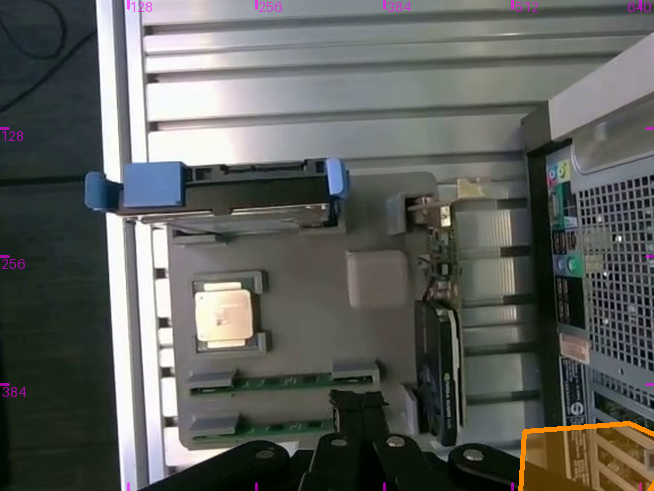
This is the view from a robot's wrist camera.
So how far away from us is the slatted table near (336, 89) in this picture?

36.9 centimeters

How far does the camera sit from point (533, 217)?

34.9 centimeters

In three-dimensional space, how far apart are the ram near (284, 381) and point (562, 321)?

21.8 centimeters

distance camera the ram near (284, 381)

34.1 centimeters

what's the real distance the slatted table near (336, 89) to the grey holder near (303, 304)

17.8 centimeters

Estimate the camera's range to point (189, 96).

36.7 centimeters

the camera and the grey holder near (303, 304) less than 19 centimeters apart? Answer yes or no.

no

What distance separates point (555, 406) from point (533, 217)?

15.0 centimeters

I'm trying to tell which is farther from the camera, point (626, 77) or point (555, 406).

point (555, 406)

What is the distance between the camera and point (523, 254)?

36.7 centimeters

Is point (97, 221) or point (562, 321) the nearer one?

point (562, 321)

